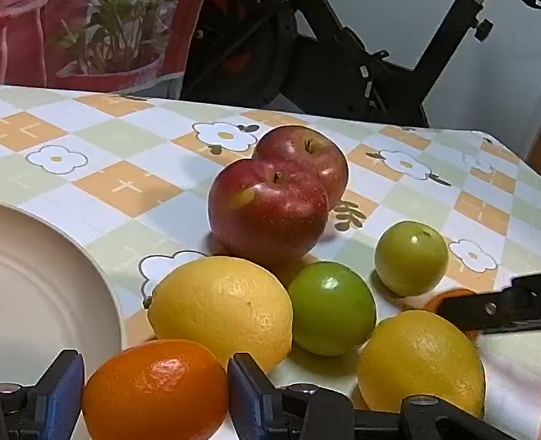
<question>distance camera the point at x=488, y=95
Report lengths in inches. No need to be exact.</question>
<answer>Its depth is about 57 in.</answer>
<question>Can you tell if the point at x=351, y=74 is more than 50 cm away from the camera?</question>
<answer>Yes.</answer>
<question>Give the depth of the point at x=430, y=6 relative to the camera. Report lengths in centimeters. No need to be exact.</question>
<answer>It's 141 cm away.</answer>
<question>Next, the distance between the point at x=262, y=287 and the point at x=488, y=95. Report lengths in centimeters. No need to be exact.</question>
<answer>It's about 142 cm.</answer>
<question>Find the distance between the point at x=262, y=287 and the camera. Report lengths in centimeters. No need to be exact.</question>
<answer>Its depth is about 23 cm.</answer>
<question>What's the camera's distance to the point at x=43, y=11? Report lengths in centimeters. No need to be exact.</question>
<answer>The depth is 91 cm.</answer>
